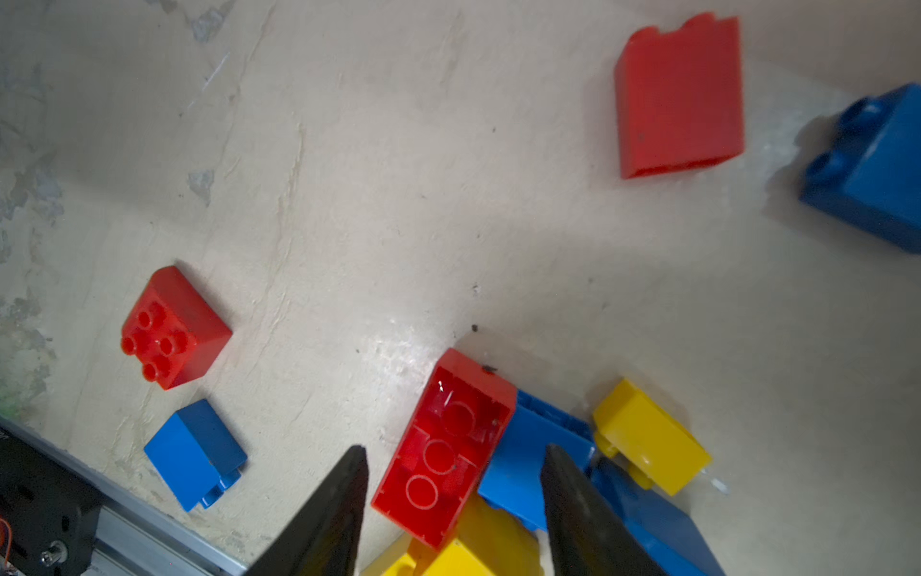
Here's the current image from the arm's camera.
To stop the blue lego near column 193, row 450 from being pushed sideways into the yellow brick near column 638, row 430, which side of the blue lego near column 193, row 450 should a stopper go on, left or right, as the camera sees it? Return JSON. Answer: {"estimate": "right"}
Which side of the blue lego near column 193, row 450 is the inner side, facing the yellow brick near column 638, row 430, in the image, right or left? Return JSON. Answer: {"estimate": "right"}
